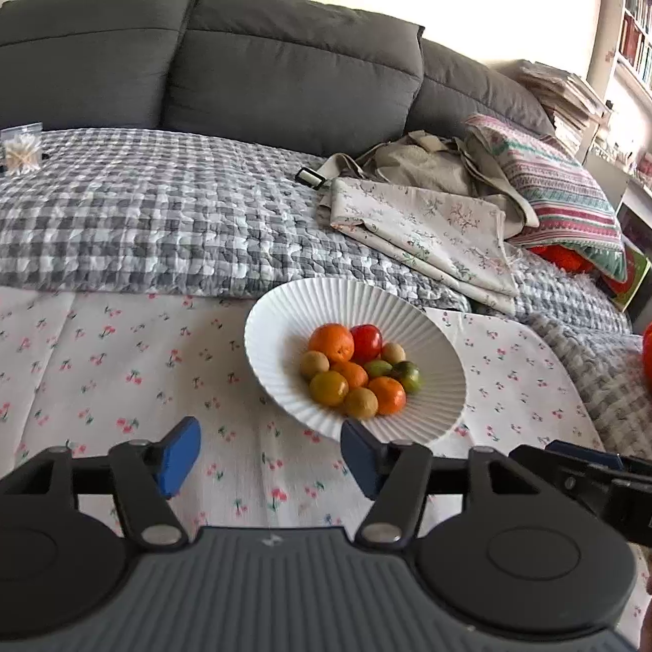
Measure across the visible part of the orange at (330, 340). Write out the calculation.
Physical size ≈ 4.1 cm
Opposite edges: (314, 330), (352, 354)
Size in pixels = √((352 - 314)² + (354 - 330)²) = 45 px
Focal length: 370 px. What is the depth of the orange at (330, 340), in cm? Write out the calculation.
Depth = focal length × physical size / size in pixels = 370 × 4.1 / 45 = 33.7 cm
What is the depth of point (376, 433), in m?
0.278
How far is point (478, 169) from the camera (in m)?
0.649
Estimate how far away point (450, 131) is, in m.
0.779
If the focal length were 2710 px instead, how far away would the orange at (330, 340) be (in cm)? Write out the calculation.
Depth = focal length × physical size / size in pixels = 2710 × 4.1 / 45 = 246.9 cm
